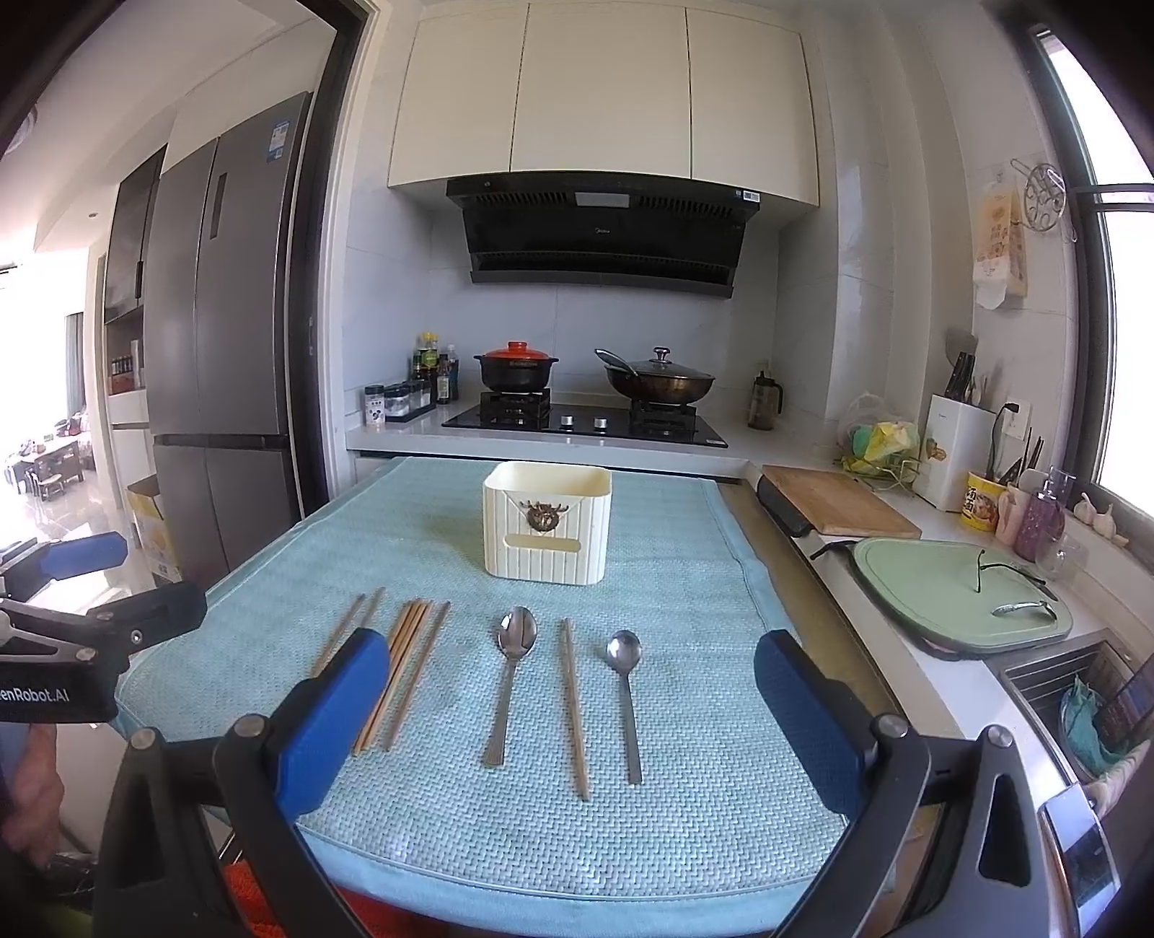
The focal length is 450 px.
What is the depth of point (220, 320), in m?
0.923
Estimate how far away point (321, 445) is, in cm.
100.5
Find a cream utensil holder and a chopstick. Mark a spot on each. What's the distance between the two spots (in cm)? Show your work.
Cream utensil holder: pixel (547, 512), depth ≈ 53.3 cm
Chopstick: pixel (402, 708), depth ≈ 34.4 cm
Offset in the image plane ≈ 20.9 cm
Depth offset = 53.3 - 34.4 = 18.9 cm
Total distance = sqrt(offset in the image plane^2 + depth offset^2) = sqrt(20.9^2 + 18.9^2) = 28.2 cm
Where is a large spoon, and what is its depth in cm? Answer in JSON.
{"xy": [518, 626], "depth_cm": 45.1}
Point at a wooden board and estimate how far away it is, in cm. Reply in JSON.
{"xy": [839, 503], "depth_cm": 67.1}
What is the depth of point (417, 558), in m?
0.609
